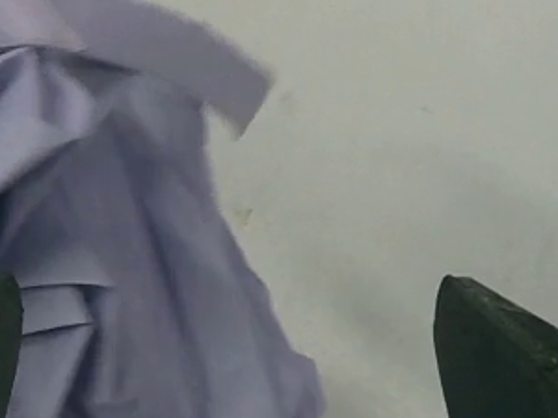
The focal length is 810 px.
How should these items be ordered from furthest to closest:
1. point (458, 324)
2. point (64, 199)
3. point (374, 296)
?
1. point (374, 296)
2. point (64, 199)
3. point (458, 324)

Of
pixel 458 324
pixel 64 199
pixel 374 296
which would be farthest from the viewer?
pixel 374 296

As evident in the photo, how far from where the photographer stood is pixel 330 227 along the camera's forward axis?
571mm

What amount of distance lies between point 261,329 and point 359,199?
33.6 centimetres

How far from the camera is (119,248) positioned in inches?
8.07

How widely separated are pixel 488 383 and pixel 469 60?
1.672ft

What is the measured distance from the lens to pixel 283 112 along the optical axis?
61.2 centimetres

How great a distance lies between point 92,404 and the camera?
0.204 metres

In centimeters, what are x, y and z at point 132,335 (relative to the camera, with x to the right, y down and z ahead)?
(-3.8, 3.3, 20.9)

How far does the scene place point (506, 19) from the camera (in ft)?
1.991

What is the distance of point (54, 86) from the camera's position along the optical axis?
0.577 ft

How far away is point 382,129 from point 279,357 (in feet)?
1.199

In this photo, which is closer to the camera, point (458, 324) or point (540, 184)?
point (458, 324)

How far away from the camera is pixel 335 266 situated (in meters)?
0.560

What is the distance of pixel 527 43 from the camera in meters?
0.596

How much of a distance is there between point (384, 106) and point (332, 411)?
0.223m

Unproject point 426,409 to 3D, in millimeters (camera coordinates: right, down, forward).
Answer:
(92, 126, 514)

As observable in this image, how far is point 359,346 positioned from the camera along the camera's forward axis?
1.758 feet

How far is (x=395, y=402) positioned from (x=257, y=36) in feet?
0.994

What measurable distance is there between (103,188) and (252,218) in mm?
384

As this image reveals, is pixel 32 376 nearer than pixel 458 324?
No

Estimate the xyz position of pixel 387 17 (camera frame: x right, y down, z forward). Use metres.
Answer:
(0.083, -0.148, 0.626)
